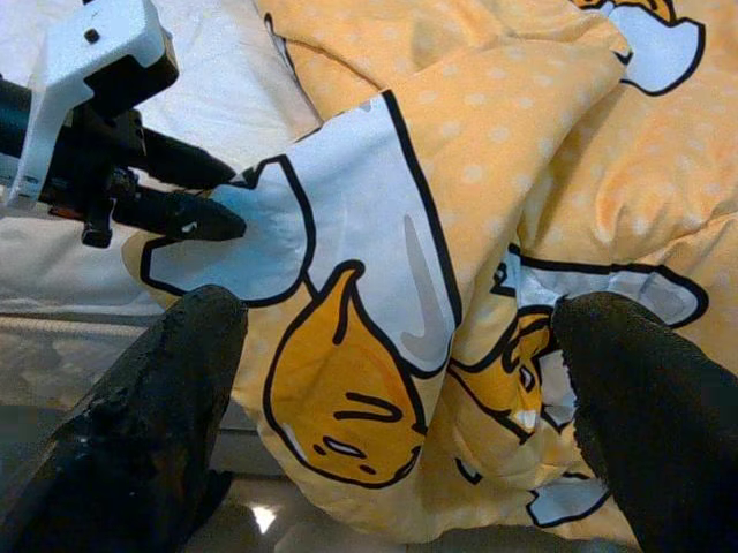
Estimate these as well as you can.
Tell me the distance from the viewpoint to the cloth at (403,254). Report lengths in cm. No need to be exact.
26
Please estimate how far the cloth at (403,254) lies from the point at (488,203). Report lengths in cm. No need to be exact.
5
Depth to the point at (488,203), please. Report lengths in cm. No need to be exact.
25
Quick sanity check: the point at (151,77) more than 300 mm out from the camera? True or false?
false
